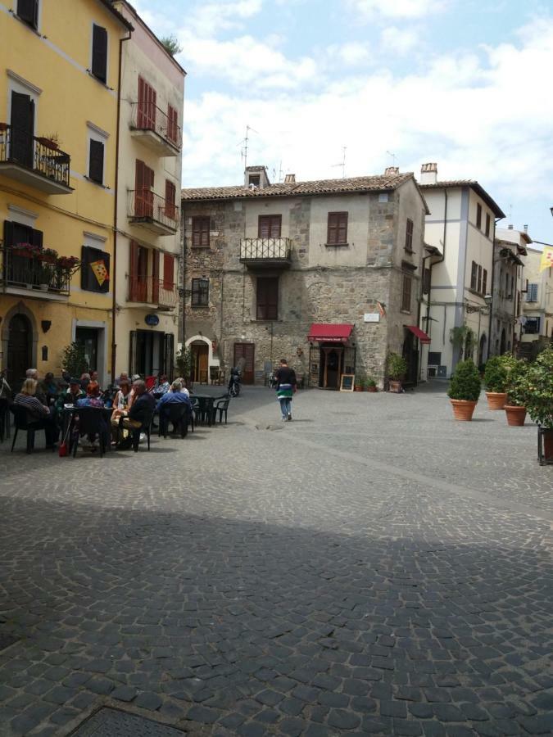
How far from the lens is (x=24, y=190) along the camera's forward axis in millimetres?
14633

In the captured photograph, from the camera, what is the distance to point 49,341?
1591 cm

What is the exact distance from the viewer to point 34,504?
6691 millimetres

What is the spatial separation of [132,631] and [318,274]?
86.7 feet

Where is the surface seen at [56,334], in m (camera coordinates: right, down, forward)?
(-6.15, -0.95, 16.23)

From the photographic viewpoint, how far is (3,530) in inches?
226

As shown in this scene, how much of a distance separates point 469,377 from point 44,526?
13641mm

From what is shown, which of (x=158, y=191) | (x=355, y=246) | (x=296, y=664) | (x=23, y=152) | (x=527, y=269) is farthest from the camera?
(x=527, y=269)

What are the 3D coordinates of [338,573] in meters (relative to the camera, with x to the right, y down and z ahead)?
(0.52, 1.70, 4.81)

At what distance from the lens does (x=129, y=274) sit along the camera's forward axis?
2003cm

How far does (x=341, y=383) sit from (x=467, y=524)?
73.1 feet

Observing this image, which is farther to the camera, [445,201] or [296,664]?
[445,201]

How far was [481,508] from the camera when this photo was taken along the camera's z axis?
7.00 meters

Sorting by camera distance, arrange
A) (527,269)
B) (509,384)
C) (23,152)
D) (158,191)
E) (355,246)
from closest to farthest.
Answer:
1. (23,152)
2. (509,384)
3. (158,191)
4. (355,246)
5. (527,269)

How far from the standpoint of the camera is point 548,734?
2840 mm

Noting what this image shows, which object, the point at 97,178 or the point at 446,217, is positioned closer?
the point at 97,178

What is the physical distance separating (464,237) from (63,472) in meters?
31.7

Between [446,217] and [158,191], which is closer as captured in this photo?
[158,191]

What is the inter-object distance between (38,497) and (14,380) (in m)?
8.83

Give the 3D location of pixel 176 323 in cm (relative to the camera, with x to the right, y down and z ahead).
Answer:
(-417, -186, 2420)

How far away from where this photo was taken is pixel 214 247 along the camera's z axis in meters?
31.0

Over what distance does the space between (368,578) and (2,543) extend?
3.35 m

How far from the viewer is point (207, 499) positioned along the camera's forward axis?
721cm
